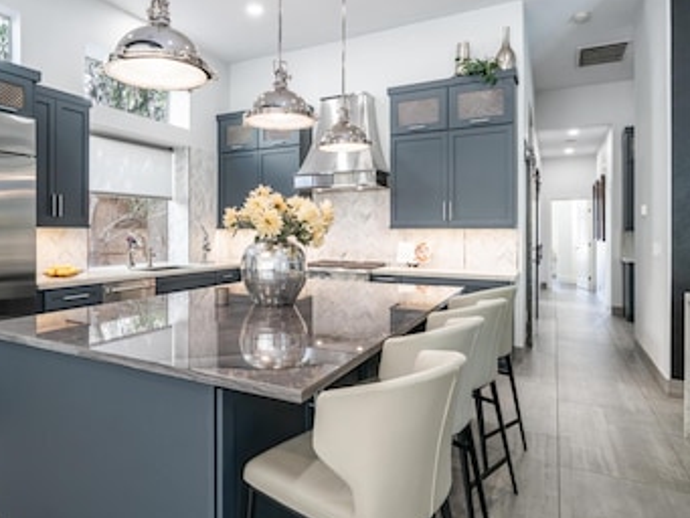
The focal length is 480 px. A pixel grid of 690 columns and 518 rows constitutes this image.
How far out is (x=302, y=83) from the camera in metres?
5.95

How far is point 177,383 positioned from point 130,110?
4.55 metres

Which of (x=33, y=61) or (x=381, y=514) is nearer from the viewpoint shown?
(x=381, y=514)

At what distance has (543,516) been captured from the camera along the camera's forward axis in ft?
7.63

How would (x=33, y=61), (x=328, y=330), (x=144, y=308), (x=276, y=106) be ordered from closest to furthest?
(x=328, y=330), (x=144, y=308), (x=276, y=106), (x=33, y=61)

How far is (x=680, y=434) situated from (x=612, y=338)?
310 centimetres

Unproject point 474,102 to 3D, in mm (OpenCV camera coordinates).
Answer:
(1216, -1542, 4873)

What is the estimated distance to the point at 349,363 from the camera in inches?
55.3

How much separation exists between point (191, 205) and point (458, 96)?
10.7 ft

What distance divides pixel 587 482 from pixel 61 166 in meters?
4.22

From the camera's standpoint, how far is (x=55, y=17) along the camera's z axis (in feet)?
13.2

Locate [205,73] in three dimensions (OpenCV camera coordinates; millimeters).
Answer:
(-674, -878, 2186)

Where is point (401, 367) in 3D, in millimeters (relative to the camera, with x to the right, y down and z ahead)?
(167, 348, 1607)

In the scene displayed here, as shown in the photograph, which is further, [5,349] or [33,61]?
[33,61]

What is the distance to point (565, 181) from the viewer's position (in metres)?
12.3

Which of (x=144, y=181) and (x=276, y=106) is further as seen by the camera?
(x=144, y=181)

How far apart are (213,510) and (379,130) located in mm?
4785

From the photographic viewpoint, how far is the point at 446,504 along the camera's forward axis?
1.47 meters

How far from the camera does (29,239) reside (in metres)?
3.14

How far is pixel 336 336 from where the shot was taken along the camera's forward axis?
68.0 inches

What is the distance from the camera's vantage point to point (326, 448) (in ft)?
3.97

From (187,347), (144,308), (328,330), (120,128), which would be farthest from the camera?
(120,128)

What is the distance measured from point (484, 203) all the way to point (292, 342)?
145 inches
